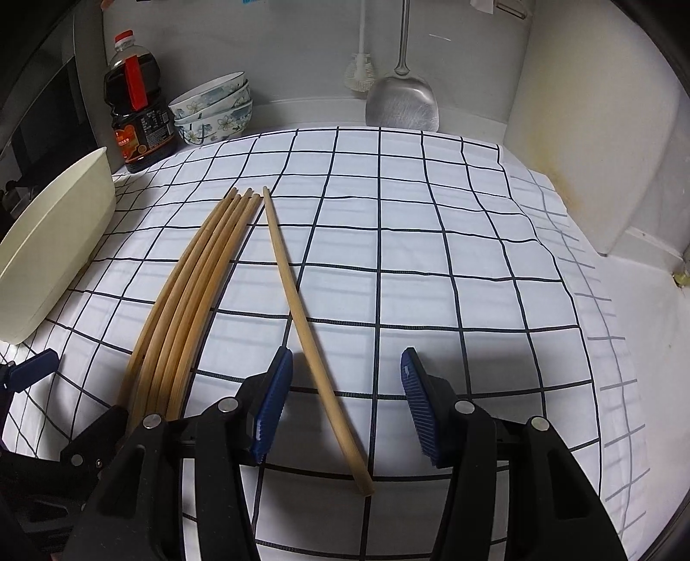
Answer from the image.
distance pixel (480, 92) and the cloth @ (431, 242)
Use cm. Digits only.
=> 33.9
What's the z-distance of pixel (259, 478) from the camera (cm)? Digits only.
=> 9.1
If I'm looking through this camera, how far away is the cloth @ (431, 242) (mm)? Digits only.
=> 176
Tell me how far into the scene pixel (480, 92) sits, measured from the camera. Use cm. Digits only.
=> 28.7
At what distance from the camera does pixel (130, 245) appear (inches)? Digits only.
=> 7.2
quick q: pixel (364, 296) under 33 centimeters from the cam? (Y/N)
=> Y
